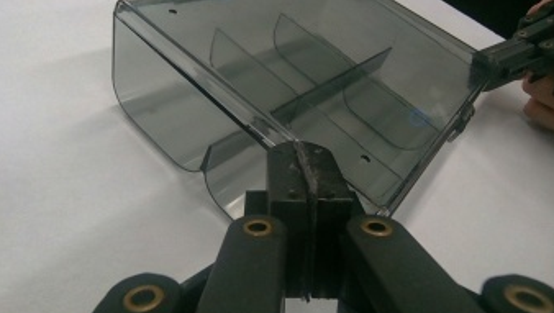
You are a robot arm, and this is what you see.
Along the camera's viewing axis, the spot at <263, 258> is 6.1 cm out.
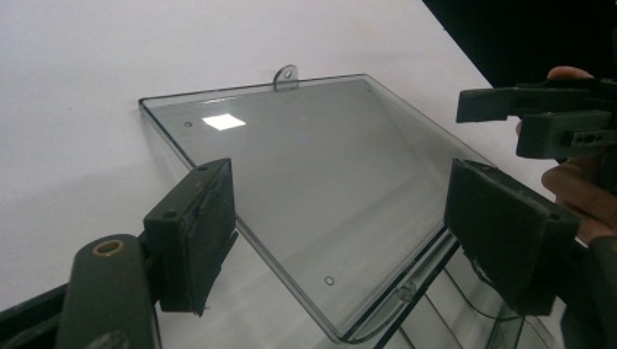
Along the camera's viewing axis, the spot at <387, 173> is 21.5 cm out.
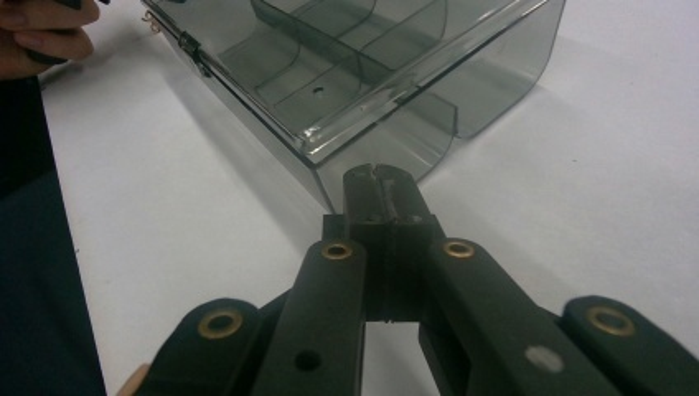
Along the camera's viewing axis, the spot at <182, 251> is 15.5 cm out.
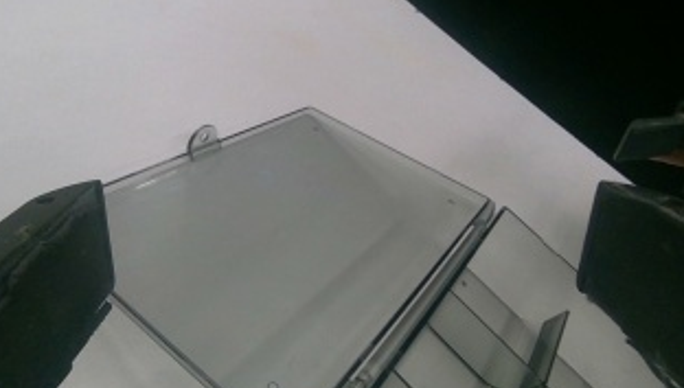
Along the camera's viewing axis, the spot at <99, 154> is 20.3 cm out.
